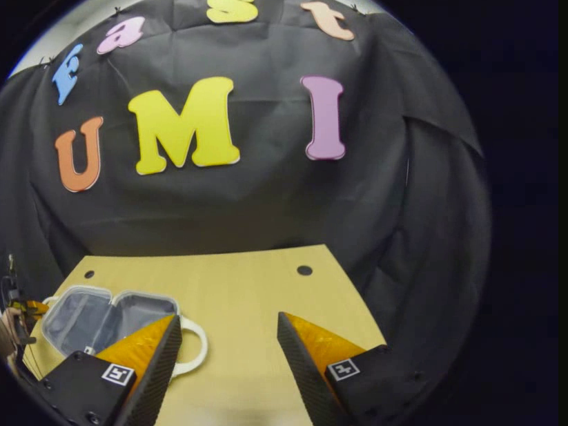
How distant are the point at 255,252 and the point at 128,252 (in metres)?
0.500

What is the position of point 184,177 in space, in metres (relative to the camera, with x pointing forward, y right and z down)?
(0.655, -0.302, -0.136)

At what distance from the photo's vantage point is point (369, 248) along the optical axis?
95.6 cm

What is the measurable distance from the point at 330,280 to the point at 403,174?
1.933 ft

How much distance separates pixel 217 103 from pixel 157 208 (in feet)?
1.441

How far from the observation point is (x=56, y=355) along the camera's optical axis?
0.217m

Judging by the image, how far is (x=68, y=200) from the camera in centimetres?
54.7

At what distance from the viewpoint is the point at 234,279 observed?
672 mm

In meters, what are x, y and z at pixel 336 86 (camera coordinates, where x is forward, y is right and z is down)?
(0.651, 0.211, -0.486)

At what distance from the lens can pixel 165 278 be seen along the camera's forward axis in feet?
2.078

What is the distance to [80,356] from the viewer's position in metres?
0.047

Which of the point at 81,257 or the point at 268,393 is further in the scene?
the point at 81,257

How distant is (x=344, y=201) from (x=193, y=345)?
2.354ft

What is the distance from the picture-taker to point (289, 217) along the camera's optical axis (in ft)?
2.628

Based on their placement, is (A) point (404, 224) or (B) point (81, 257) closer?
(B) point (81, 257)

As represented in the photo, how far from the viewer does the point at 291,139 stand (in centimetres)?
68.4

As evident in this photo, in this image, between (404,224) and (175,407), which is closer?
(175,407)

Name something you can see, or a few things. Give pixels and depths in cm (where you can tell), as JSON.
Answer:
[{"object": "open suitcase", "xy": [96, 315]}, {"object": "yellow table", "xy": [241, 291], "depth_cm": 62.5}]
